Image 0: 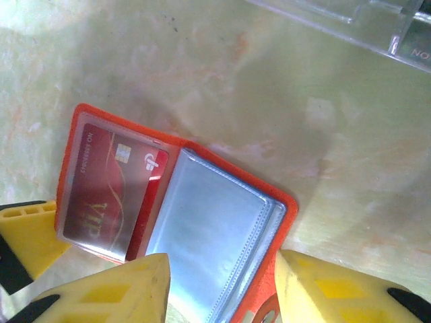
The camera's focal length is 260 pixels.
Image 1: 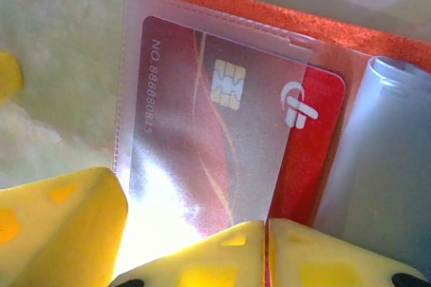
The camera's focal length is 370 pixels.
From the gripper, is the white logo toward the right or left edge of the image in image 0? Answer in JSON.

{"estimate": "left"}

